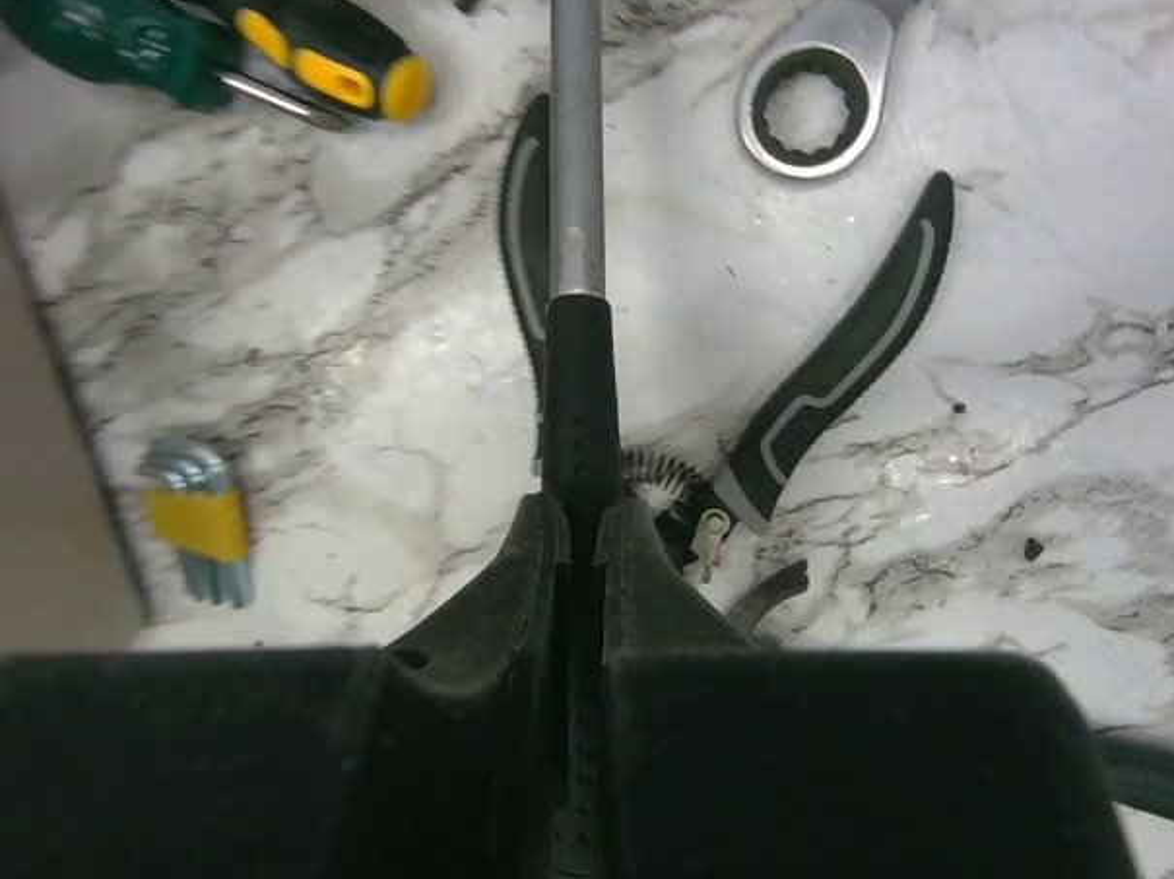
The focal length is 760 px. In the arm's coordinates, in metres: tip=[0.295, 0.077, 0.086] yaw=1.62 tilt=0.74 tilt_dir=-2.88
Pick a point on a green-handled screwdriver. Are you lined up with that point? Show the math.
Green-handled screwdriver: pixel (74, 4)
Going straight down, the gripper lands at: (653, 446)
Gap right in the picture: about -0.149 m
Gap up in the picture: about 0.121 m
Picture right, in the arm's axes = (cos(yaw), sin(yaw)) = (cos(1.62), sin(1.62)) = (-0.049, 0.999)
Picture up, in the arm's axes = (-sin(yaw), cos(yaw)) = (-0.999, -0.049)
Move = gap right * picture right + gap up * picture up = -0.149 * (-0.049, 0.999) + 0.121 * (-0.999, -0.049) = (-0.114, -0.155) m
Goal = tip + move = (0.295, 0.077) + (-0.114, -0.155) = (0.181, -0.078) m
Length of the move = sqrt((-0.114)^2 + (-0.155)^2) = 0.192 m
Lined up (within 0.02 m)? 0.192 >= 0.02, so no
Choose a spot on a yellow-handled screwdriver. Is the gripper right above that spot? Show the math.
Yellow-handled screwdriver: pixel (317, 35)
Going straight down, the gripper lands at: (653, 446)
Gap right in the picture: about -0.084 m
Gap up in the picture: about 0.111 m
Picture right, in the arm's axes = (cos(yaw), sin(yaw)) = (cos(1.62), sin(1.62)) = (-0.049, 0.999)
Picture up, in the arm's axes = (-sin(yaw), cos(yaw)) = (-0.999, -0.049)
Move = gap right * picture right + gap up * picture up = -0.084 * (-0.049, 0.999) + 0.111 * (-0.999, -0.049) = (-0.107, -0.089) m
Goal = tip + move = (0.295, 0.077) + (-0.107, -0.089) = (0.188, -0.012) m
Length of the move = sqrt((-0.107)^2 + (-0.089)^2) = 0.139 m
Lined up (within 0.02 m)? 0.139 >= 0.02, so no
